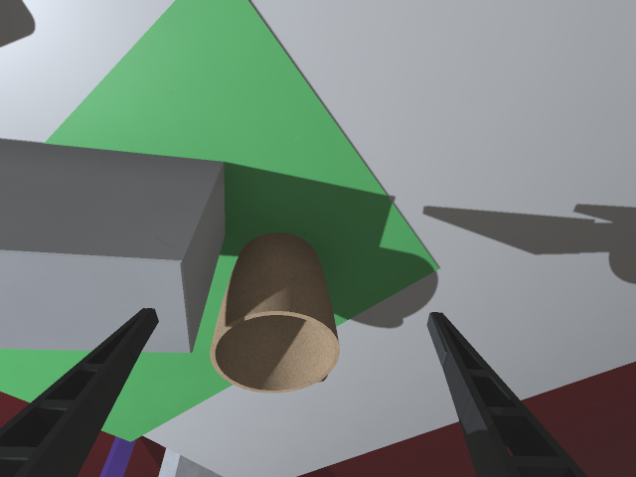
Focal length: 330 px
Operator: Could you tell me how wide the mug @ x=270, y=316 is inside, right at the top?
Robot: 7.3 centimeters
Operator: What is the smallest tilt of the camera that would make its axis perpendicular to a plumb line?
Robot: 56 deg
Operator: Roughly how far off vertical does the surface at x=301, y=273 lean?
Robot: 3 deg
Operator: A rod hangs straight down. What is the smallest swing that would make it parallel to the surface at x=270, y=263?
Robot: 4 deg
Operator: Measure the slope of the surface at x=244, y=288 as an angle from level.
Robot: 88 deg
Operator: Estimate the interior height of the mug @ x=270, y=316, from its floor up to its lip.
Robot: 8.6 centimeters
